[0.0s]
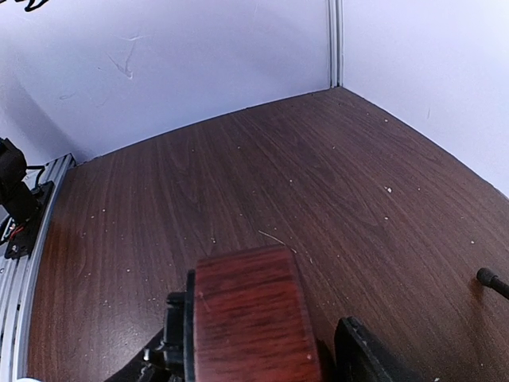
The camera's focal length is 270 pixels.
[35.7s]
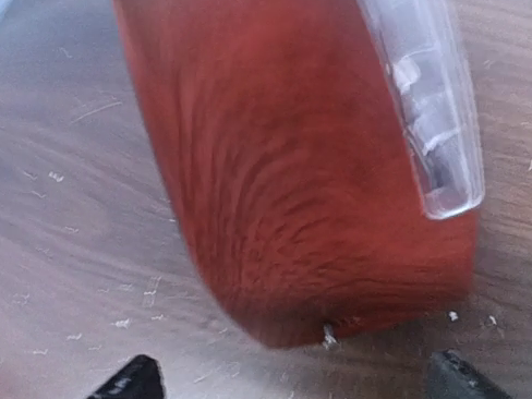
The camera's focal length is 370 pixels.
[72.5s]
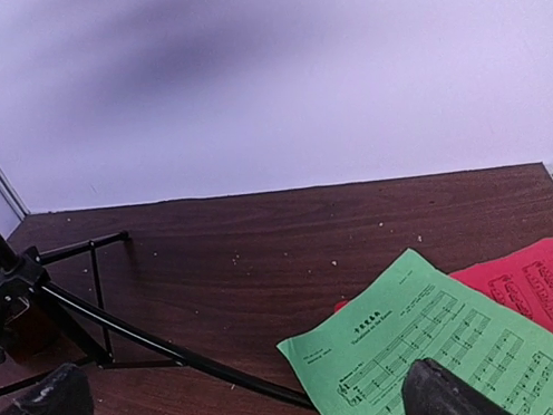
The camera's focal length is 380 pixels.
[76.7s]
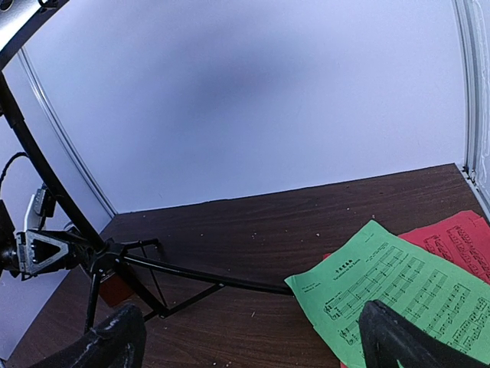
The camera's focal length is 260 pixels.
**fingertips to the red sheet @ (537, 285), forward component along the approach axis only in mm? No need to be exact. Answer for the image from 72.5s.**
182

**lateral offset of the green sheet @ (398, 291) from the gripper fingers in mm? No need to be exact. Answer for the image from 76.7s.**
209 right

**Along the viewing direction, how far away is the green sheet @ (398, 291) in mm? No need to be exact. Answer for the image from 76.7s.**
302

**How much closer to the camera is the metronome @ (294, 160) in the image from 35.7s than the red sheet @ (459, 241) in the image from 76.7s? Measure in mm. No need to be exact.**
233

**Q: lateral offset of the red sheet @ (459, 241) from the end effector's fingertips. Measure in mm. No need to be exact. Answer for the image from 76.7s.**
336 right

